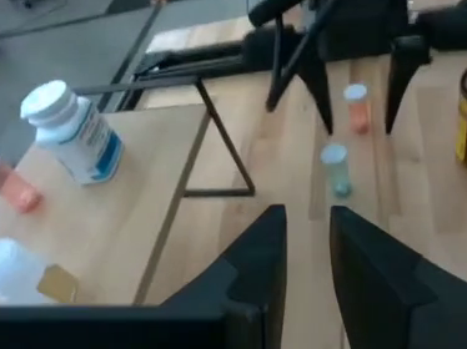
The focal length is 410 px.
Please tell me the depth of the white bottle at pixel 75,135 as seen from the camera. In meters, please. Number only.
0.323
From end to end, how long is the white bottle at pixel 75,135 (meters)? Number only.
0.091
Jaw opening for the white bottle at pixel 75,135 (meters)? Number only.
0.049
